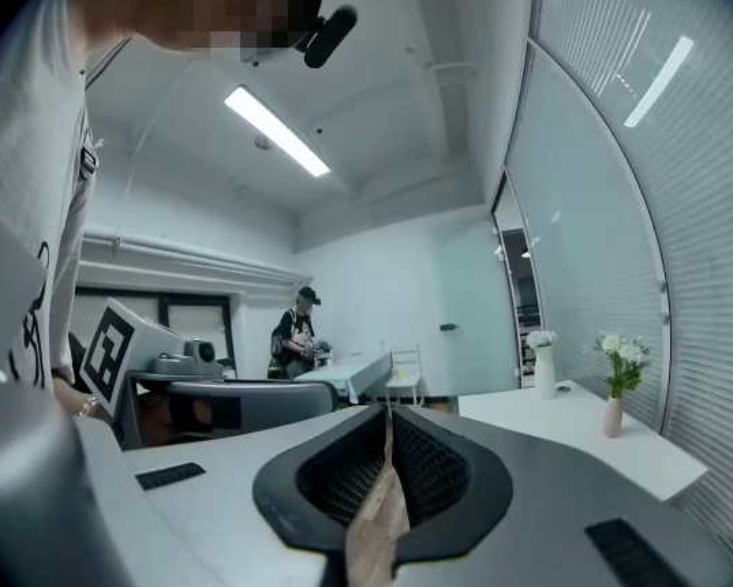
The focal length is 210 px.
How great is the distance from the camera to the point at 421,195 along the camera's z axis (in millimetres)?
2778

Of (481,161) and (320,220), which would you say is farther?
(320,220)

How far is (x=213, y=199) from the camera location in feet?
7.67

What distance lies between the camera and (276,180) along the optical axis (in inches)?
110.90

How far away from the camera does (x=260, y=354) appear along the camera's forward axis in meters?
2.76

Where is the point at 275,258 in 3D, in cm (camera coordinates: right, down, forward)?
(-148.7, -56.8, 323.8)

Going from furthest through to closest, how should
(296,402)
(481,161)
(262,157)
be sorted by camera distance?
(262,157), (481,161), (296,402)

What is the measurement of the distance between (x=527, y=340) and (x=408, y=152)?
9.988 ft

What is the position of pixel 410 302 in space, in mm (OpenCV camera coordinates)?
(579, 117, 2684)

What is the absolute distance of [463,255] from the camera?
8.003 feet

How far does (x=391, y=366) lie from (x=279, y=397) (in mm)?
2734

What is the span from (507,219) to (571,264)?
1893 mm

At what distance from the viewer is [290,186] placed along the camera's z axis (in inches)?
118.37

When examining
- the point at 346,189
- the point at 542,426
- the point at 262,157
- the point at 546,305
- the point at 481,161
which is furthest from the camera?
the point at 346,189

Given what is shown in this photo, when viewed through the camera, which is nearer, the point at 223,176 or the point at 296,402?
the point at 296,402

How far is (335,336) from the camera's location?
3.12m

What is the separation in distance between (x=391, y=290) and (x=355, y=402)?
1.61 meters

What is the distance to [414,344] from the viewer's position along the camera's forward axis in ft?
8.57

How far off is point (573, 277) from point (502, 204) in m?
1.66

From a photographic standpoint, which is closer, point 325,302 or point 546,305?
point 546,305

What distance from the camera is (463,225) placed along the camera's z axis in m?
2.47

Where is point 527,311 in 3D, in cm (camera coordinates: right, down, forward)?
(208.8, 22.4, 220.5)

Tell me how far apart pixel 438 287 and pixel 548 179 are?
180.3 centimetres
